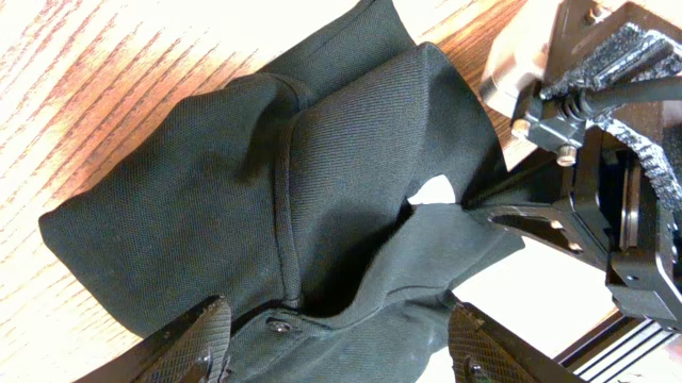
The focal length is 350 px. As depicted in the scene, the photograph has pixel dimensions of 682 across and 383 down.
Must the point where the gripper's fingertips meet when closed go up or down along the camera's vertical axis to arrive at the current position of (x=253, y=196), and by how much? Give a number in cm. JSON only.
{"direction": "up", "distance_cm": 3.2}

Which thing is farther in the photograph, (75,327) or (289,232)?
(75,327)

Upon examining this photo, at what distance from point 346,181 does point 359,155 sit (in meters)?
0.013

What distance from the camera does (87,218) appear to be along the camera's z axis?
146 millimetres

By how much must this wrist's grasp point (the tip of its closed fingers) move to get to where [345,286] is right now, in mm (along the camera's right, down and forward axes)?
(3, 18, 95)

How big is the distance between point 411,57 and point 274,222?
0.099 meters

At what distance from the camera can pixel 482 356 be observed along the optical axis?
0.249 feet

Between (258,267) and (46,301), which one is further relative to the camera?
(46,301)

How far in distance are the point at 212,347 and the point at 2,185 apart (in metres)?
0.163

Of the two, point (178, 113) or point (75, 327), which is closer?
point (178, 113)

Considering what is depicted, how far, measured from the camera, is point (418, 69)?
15.7 cm

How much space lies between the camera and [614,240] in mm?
137

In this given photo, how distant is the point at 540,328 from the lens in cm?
31.4

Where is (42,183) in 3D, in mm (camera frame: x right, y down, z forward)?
(-150, -4, 171)

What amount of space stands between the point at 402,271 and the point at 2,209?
21.3cm

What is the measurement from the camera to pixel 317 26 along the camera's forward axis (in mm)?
174

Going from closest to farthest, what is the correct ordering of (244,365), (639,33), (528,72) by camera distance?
(639,33) → (528,72) → (244,365)

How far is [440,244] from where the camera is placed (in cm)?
21.5

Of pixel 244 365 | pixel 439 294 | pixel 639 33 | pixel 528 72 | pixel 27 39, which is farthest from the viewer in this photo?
pixel 439 294

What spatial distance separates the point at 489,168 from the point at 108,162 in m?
0.208

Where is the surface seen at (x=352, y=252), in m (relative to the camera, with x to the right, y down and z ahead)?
(0.005, 0.032, 0.185)

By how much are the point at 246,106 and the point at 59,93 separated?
86 millimetres

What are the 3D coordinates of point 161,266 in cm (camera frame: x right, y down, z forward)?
(-8.3, 3.4, 15.7)

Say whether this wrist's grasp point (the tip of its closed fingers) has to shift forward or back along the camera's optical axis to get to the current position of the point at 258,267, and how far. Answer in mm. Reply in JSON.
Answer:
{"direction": "forward", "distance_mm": 68}

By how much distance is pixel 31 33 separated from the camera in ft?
0.485

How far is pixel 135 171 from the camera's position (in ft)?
0.497

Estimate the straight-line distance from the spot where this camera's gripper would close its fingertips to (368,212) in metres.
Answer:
0.084
